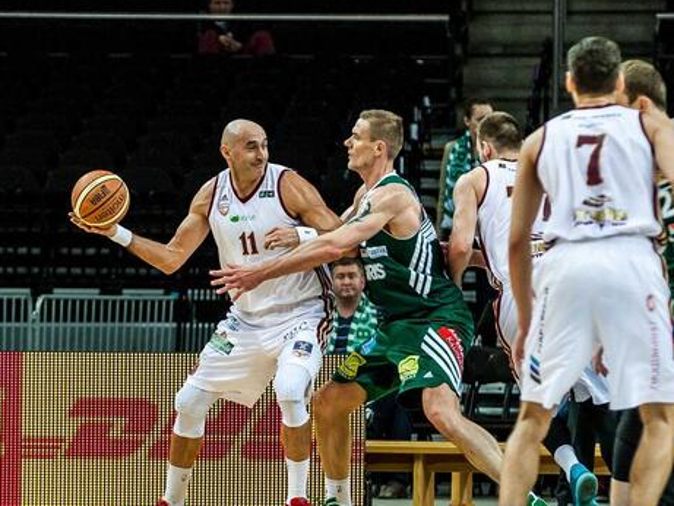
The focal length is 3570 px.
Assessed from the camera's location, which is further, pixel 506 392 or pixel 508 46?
pixel 508 46

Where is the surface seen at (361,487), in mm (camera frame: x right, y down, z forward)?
(134, 1268, 19287)

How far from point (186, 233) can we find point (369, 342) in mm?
1097

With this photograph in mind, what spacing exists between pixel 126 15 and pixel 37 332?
1132cm

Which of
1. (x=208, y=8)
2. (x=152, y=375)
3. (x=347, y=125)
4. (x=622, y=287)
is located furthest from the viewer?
(x=208, y=8)

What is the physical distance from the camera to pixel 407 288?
1670cm

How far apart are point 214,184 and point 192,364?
2.31 meters

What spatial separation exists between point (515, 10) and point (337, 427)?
69.2ft

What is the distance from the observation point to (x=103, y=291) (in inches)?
1107

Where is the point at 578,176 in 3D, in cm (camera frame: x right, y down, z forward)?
(75, -24, 1116)

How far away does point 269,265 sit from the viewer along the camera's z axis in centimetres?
1592

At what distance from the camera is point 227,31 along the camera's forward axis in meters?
38.5

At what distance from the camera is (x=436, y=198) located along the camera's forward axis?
3109 cm

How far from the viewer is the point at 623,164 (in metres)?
11.1

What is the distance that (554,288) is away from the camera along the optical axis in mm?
11094

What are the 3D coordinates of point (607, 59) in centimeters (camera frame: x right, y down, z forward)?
(85, -61, 1130)

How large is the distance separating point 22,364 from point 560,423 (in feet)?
11.1

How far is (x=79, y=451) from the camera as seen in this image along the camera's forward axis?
19.5 meters

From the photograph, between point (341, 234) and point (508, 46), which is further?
point (508, 46)

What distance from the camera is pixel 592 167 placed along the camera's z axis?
11107 millimetres

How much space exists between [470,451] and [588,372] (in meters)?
0.68

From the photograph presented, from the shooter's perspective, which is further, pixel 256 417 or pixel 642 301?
pixel 256 417

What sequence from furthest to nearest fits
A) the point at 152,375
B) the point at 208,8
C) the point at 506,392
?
1. the point at 208,8
2. the point at 506,392
3. the point at 152,375
